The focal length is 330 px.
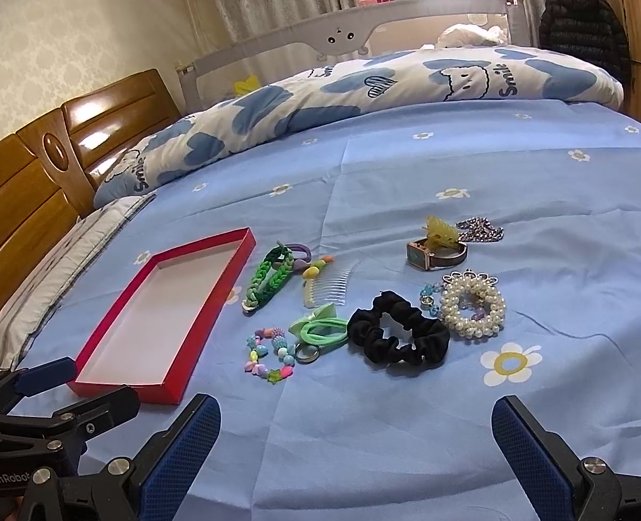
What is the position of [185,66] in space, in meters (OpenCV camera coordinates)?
(-0.845, -1.205, 1.615)

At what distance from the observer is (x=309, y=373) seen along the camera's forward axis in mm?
259

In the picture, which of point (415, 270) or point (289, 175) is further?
point (289, 175)

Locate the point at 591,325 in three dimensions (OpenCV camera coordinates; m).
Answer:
(0.219, 0.045, 0.193)

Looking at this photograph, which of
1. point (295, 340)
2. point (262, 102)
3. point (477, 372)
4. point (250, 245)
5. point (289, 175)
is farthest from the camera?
point (262, 102)

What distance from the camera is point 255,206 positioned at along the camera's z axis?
609mm

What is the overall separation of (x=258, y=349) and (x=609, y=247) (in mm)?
394

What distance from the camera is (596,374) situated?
153 mm

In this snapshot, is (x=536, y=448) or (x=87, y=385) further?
(x=87, y=385)

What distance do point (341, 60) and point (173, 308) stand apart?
5.113 ft

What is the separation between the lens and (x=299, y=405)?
23.1 cm

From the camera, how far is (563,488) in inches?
1.80

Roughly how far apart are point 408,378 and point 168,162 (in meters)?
1.096

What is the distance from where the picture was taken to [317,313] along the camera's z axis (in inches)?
11.41

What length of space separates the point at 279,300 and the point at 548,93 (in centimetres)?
103.5

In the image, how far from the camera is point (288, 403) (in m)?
0.236

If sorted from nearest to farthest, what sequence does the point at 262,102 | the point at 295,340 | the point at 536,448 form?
the point at 536,448 < the point at 295,340 < the point at 262,102

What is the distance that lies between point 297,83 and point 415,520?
46.59 inches

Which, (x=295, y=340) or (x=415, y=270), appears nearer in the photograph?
(x=295, y=340)

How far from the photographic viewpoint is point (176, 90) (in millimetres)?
1698

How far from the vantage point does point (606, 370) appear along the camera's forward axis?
15.1 centimetres

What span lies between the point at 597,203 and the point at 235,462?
52.2 cm

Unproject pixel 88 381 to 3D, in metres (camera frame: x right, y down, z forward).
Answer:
(-0.322, 0.148, 0.337)
